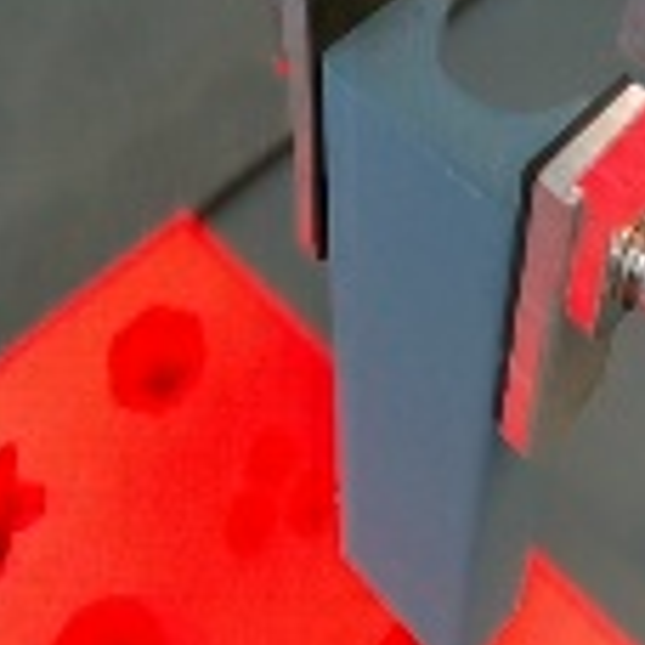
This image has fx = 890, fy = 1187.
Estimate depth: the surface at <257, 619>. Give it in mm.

~265 millimeters

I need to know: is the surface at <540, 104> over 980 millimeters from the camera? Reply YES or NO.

NO

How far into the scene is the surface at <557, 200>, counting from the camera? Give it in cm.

~10.9 centimeters

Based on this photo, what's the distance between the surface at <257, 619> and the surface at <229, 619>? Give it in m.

~0.009 meters

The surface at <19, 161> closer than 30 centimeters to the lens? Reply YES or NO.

NO

